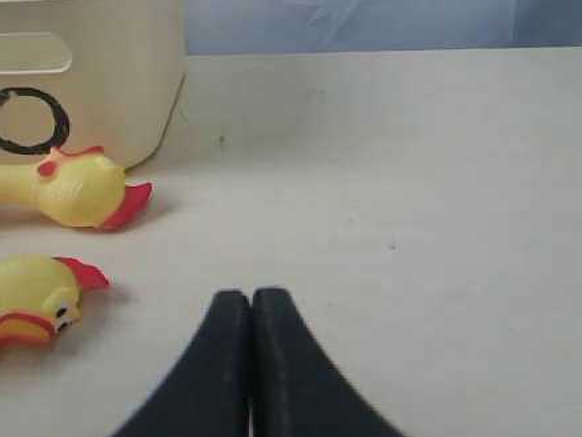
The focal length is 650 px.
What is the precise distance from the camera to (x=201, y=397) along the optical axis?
0.270ft

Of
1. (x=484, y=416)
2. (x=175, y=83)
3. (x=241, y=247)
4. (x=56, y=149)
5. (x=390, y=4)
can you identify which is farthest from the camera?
(x=390, y=4)

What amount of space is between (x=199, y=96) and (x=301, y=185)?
181mm

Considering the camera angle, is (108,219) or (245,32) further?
(245,32)

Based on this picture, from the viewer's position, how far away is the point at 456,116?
56.1 cm

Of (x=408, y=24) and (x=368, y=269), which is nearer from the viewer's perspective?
(x=368, y=269)

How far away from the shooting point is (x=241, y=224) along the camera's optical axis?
44.6cm

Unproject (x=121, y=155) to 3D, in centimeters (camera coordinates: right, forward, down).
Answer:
(-12.8, 48.7, -4.8)

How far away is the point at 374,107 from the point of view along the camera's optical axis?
22.81 inches

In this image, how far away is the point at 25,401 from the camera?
0.33m

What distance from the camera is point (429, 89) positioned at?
23.73 inches

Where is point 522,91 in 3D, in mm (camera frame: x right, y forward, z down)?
(206, 594, -114)

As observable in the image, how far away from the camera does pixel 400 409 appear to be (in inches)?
12.94

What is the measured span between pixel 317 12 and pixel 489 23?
201mm

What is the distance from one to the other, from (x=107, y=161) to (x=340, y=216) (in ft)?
0.54

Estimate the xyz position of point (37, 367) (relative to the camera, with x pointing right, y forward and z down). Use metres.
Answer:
(-0.135, 0.352, 0.079)

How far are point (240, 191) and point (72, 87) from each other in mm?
139

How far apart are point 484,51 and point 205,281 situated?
0.42 metres

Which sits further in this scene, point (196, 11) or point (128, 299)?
point (196, 11)

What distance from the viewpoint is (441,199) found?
0.46 meters

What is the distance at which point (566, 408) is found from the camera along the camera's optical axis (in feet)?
1.08

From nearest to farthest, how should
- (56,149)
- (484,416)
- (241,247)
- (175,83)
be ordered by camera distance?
1. (484,416)
2. (241,247)
3. (56,149)
4. (175,83)

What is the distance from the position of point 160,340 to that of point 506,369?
180mm
